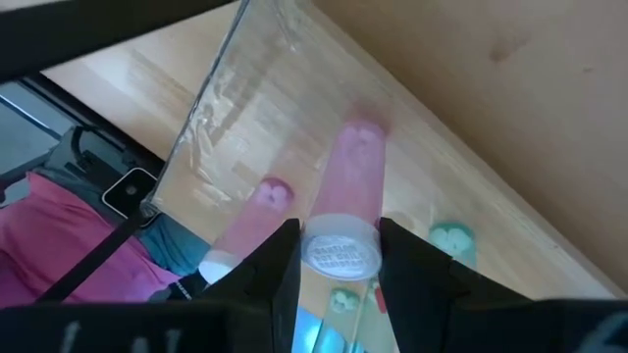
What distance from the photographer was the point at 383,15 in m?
0.152

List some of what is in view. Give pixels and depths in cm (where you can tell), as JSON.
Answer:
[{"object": "clear panel", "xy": [246, 118]}, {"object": "pink medicine bottle", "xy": [353, 176], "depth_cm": 12.2}]

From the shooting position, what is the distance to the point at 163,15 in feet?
0.255

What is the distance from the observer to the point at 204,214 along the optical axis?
9.49 inches

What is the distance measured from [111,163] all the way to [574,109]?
13.06 inches

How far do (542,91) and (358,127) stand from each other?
9.1cm

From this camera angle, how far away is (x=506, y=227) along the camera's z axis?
153 mm

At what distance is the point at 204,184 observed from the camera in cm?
21.7

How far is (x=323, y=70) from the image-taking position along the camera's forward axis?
133 mm

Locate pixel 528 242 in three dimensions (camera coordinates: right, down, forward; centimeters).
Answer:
(10.4, 3.3, 15.4)

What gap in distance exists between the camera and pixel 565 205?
0.602ft

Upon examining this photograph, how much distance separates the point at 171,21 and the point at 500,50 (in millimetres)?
139

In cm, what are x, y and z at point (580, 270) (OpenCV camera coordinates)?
(13.2, 4.7, 15.6)

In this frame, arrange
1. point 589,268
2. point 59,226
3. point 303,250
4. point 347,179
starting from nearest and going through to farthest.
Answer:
point 303,250, point 347,179, point 589,268, point 59,226

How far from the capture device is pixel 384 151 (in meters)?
0.140

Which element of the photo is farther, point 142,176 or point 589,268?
point 142,176

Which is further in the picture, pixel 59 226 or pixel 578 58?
pixel 59 226

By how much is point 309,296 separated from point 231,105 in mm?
178
